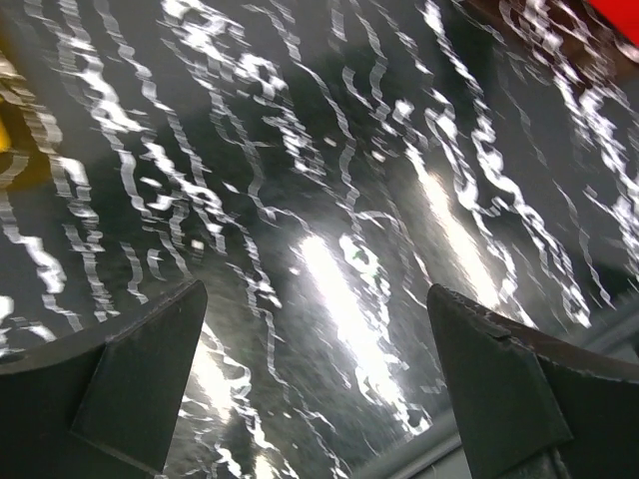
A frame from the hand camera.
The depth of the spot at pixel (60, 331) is 326 mm.
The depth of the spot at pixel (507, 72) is 404 mm.
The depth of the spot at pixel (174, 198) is 344 mm.
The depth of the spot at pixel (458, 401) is 117 mm.
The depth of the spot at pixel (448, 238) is 388 mm.
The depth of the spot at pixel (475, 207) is 394 mm.
